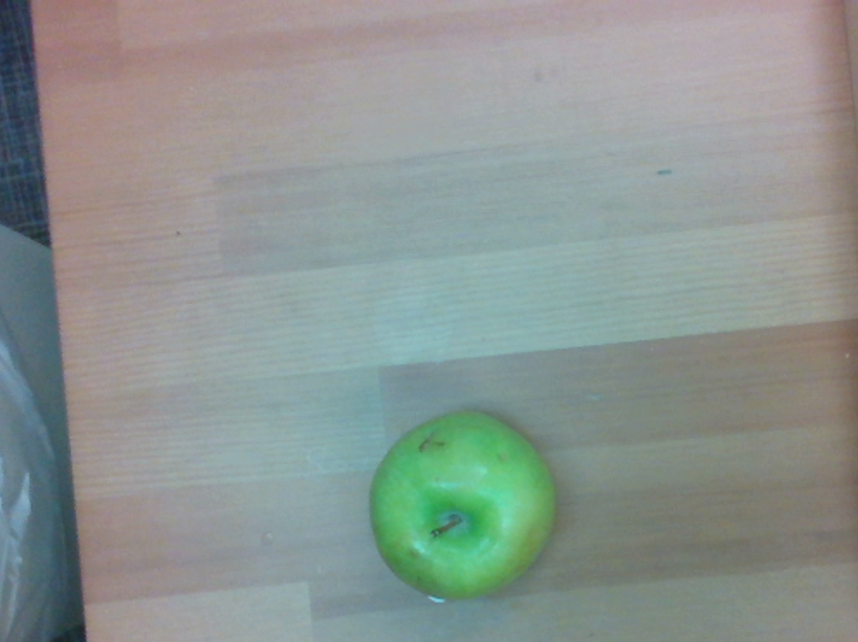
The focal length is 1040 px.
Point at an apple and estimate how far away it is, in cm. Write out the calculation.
Location: (460, 490)
Endpoints: (395, 572), (527, 441)
Span in pixels = sqrt((527 - 395)^2 + (572 - 441)^2) = 186 px
Actual span ≈ 6.7 cm
Depth = focal length * actual span / span in pixels = 1040 * 6.7 / 186 = 37.5 cm
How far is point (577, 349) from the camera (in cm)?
40.9
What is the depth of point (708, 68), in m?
0.410
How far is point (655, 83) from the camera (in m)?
0.410
